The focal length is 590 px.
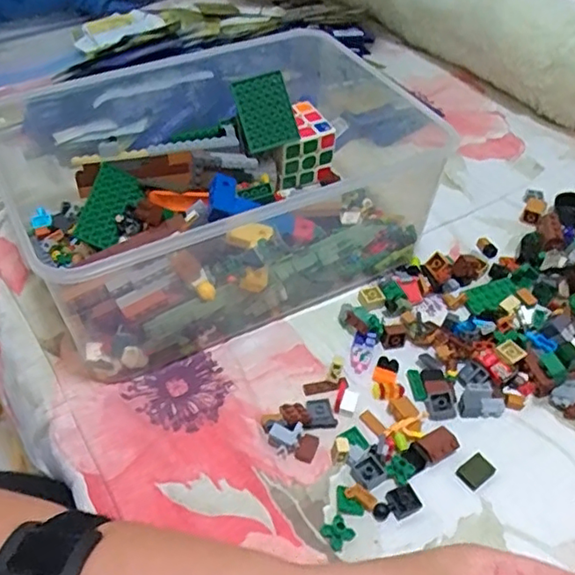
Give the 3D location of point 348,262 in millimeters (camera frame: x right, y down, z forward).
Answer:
(51, -21, 490)

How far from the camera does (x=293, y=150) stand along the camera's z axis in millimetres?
543

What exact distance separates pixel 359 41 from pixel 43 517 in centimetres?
61.1

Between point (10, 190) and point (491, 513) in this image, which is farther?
point (10, 190)

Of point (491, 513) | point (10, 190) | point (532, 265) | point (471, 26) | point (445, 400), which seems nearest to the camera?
point (491, 513)

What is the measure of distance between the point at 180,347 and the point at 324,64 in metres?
0.29

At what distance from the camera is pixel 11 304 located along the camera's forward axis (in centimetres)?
46.3

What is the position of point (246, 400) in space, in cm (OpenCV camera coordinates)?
(-2.8, 7.7, 40.2)

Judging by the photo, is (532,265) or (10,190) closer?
(532,265)

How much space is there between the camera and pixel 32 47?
0.81m

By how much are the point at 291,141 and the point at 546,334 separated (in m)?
0.27

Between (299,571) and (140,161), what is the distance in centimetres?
38.3

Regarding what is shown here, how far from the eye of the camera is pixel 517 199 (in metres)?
0.57

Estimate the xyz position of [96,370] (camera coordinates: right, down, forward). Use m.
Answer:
(-0.135, 0.059, 0.415)

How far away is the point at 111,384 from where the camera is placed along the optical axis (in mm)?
416

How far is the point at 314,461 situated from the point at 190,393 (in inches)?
3.88

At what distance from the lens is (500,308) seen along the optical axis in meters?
0.46

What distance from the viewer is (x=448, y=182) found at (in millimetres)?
577

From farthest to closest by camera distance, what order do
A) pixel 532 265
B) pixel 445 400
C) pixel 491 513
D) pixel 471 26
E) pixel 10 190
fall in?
pixel 471 26 → pixel 10 190 → pixel 532 265 → pixel 445 400 → pixel 491 513

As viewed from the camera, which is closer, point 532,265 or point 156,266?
point 156,266

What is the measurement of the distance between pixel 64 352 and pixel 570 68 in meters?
0.55

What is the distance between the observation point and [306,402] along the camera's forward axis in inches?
15.88

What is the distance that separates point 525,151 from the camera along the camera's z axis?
2.022ft
